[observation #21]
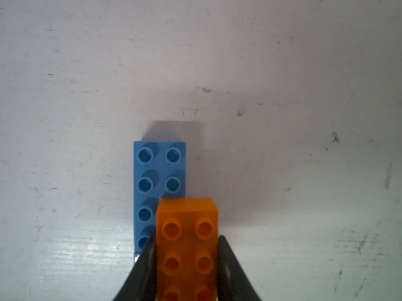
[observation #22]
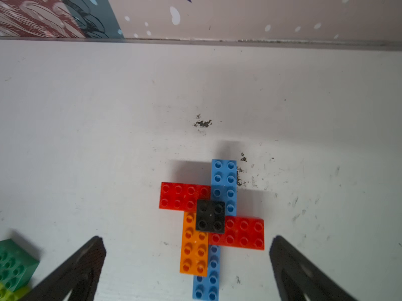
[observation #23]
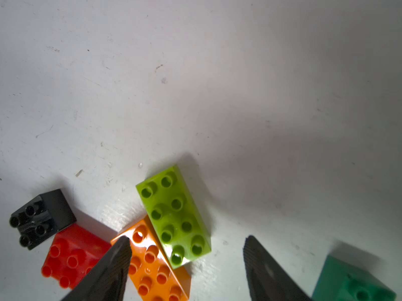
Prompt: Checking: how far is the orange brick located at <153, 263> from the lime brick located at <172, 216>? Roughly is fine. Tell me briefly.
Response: Straight line: 34 mm.

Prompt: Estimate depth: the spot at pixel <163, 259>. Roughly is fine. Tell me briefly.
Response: Approximately 122 mm.

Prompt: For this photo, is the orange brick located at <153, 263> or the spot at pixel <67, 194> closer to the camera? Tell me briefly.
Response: The orange brick located at <153, 263> is the nearer one.

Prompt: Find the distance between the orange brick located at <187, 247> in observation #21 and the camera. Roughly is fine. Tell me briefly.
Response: I'd estimate 85 mm.

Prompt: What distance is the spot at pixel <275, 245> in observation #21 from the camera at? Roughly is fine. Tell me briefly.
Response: Roughly 136 mm.

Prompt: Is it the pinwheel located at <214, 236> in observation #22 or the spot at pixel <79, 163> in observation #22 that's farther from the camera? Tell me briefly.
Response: It would be the spot at pixel <79, 163> in observation #22.

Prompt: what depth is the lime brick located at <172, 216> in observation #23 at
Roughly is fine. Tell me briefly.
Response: 122 mm, roughly.

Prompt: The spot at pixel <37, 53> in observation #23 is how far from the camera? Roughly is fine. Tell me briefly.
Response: It's 138 mm away.

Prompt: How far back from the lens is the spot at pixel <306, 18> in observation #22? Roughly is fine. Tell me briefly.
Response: Its depth is about 285 mm.

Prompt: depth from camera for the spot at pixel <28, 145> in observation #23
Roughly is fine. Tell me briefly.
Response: The depth is 140 mm.

